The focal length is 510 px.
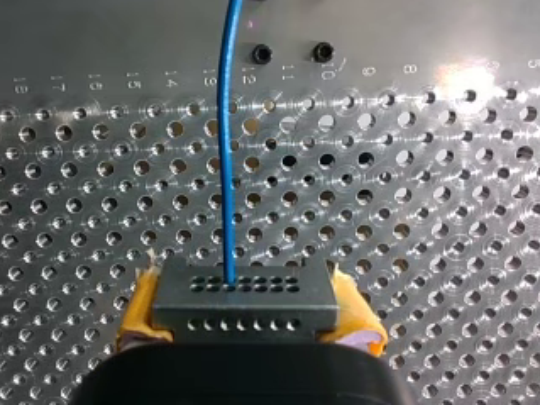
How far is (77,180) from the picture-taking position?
0.28 meters

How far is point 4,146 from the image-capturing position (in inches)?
10.64

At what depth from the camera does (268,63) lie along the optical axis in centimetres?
26.0

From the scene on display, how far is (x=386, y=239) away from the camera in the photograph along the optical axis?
0.28 m

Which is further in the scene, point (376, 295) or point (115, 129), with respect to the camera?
point (376, 295)

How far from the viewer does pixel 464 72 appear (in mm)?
262

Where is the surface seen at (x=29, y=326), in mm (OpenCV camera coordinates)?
(-144, 74, 297)

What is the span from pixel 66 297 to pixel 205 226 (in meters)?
0.09

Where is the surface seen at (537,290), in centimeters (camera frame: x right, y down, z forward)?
(14.8, 4.9, 29.2)

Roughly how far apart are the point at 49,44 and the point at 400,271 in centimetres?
22.3

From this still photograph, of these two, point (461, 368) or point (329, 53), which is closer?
point (329, 53)

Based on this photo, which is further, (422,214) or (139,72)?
(422,214)

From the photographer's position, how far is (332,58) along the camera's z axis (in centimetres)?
25.9

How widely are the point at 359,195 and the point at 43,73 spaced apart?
0.18 m

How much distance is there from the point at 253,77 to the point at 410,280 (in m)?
0.14

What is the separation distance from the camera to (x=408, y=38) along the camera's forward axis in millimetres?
258

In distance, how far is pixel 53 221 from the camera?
281mm
